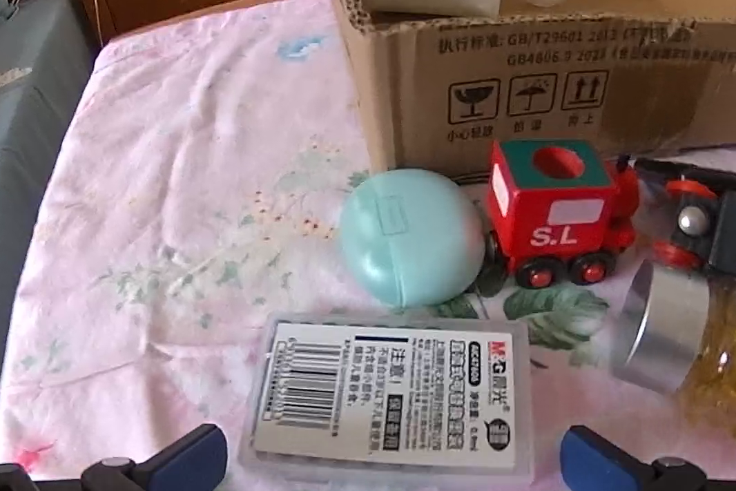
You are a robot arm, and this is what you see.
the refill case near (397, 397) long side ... 8.6 cm.
